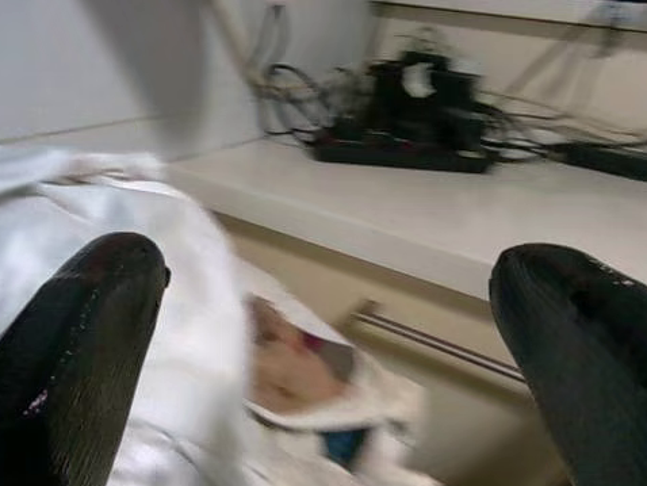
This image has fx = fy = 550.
**Can you tell how far the white cloth at 16,253 is from the camera?**
around 0.231 metres

**Hey, which is nearer the camera, the spot at pixel 272,73 or the spot at pixel 60,145?**
the spot at pixel 60,145

**what depth is the power strip at 408,119 at**
around 0.769 metres

**I'd like the distance from the camera to the spot at pixel 284,255.**
around 0.568 metres

